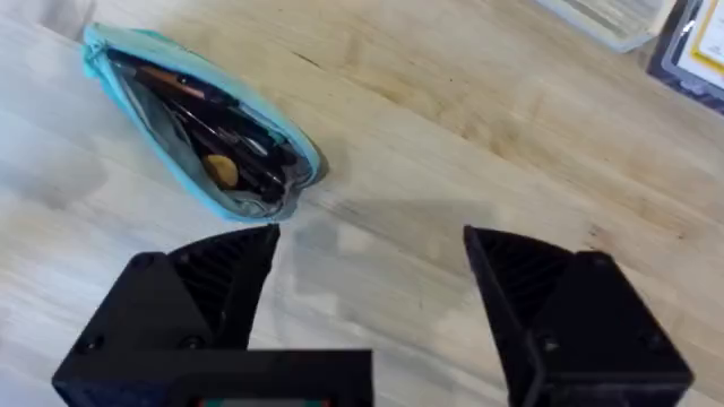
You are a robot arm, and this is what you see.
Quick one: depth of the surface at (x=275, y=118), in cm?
34.0 centimeters
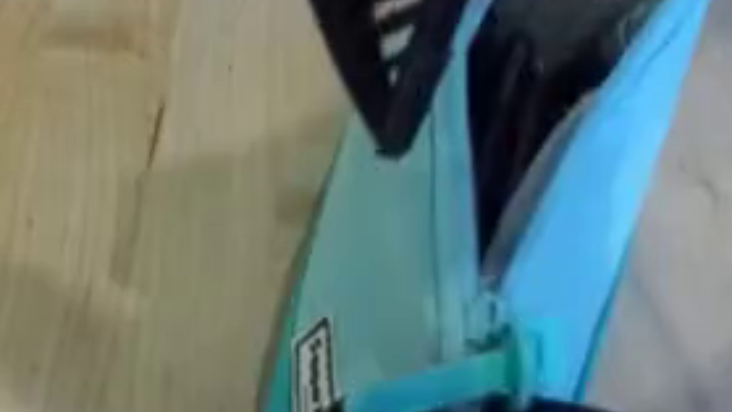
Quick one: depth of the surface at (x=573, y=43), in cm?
33.6 centimeters
